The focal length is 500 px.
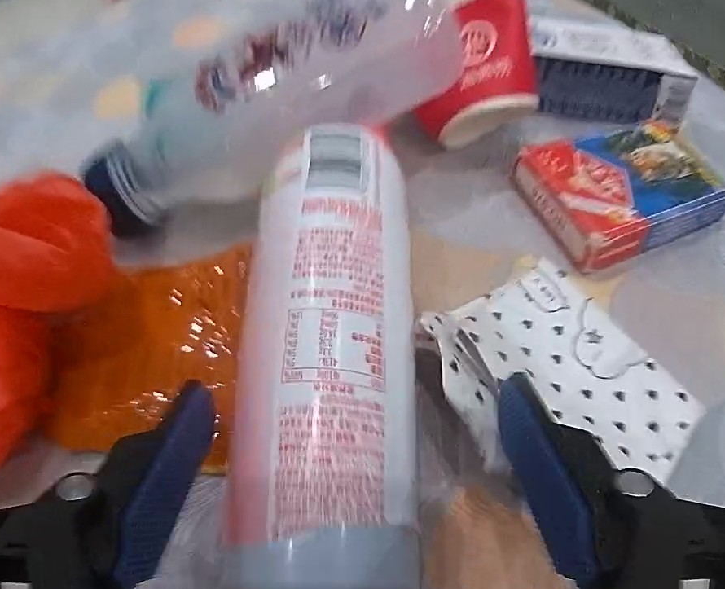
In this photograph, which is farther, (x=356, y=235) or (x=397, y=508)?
(x=356, y=235)

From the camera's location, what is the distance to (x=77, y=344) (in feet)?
0.56

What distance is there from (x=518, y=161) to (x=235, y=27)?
0.27m

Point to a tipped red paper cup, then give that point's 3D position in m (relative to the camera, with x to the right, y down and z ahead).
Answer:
(487, 45), at (0.055, -0.108, 0.196)

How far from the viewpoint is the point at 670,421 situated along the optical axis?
14.8 cm

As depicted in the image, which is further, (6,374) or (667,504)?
(6,374)

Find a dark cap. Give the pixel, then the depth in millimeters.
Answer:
[125,191], 183 millimeters

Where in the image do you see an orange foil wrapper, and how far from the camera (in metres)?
(163, 338), 0.168 metres

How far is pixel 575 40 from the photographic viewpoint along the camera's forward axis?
0.24 m

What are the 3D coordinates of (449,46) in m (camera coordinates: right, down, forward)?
(0.033, -0.093, 0.171)

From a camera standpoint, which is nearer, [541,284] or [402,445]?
[402,445]

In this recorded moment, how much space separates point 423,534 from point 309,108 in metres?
0.15

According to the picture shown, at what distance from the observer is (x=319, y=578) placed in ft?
0.30

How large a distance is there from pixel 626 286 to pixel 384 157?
11.0 cm

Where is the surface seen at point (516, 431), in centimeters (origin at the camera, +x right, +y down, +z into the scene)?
(3.3, 3.0, 10.4)

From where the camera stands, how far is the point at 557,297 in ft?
0.59

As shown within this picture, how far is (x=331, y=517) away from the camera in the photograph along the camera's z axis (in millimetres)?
100

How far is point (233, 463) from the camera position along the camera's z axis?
11.6cm

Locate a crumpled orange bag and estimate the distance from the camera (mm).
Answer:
[0, 323], 135 mm

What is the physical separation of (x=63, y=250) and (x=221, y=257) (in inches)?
2.68

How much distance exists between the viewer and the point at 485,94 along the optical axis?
0.647 ft
